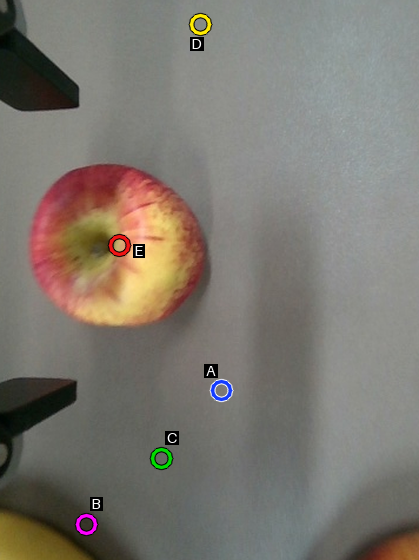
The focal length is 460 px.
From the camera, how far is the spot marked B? 10.1 inches
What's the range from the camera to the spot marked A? 9.4 inches
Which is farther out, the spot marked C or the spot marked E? the spot marked C
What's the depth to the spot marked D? 9.6 inches
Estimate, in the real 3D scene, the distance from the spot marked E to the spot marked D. 5.5 inches
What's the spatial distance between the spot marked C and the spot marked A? 2.0 inches
